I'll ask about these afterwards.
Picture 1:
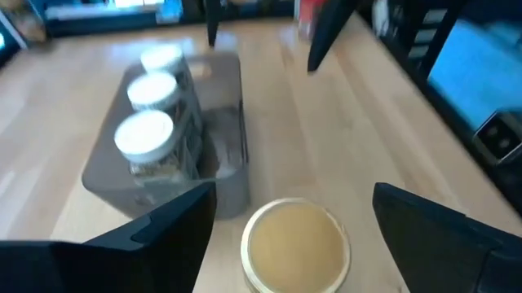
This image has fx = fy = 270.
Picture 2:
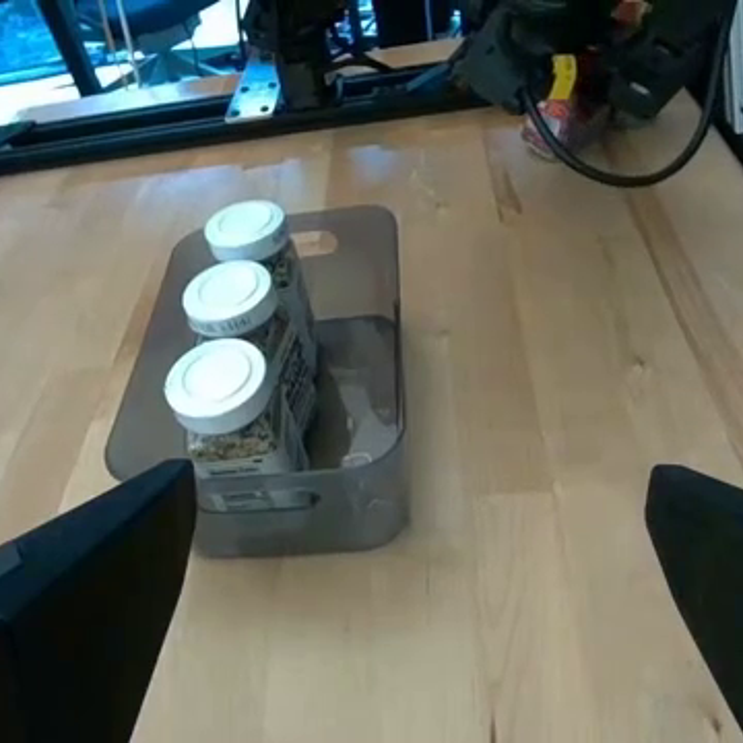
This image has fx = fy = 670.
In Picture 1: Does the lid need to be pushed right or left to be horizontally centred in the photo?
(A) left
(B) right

B

